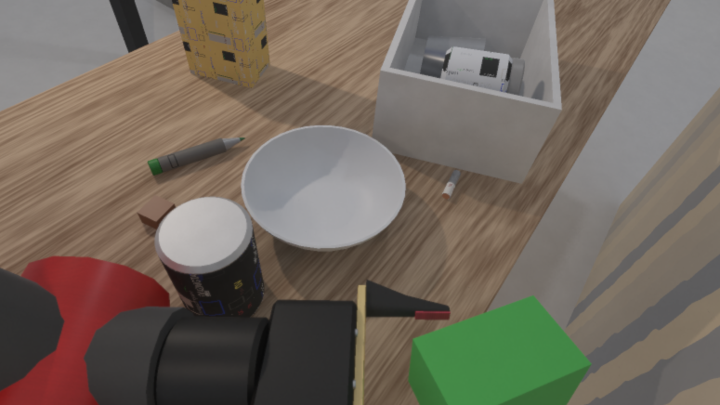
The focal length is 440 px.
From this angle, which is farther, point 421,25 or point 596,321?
point 596,321

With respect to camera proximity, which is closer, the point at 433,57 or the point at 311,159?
the point at 311,159

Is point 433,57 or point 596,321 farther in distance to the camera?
point 596,321

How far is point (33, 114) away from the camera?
0.567m

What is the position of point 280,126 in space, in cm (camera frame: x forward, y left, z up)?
(58.7, 10.8, 10.3)

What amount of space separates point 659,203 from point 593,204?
51.2cm

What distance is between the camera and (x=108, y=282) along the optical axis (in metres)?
0.279

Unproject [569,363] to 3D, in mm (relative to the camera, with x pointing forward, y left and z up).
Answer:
(254, -121, -93)

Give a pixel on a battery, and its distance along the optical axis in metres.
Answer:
(451, 184), 0.529 metres

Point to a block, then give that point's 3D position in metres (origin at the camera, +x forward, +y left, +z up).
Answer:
(496, 368), at (0.253, -0.079, -0.095)

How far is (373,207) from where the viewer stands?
497mm

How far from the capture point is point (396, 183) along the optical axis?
0.486m

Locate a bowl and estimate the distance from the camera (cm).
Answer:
[323,188], 51.9 cm

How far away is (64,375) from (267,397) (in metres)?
0.111

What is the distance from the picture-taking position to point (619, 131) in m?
1.869

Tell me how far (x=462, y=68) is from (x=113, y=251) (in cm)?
43.4

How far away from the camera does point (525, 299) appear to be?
289 millimetres

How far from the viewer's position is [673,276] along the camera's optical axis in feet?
2.410

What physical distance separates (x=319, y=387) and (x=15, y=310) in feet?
0.551

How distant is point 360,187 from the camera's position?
520 mm
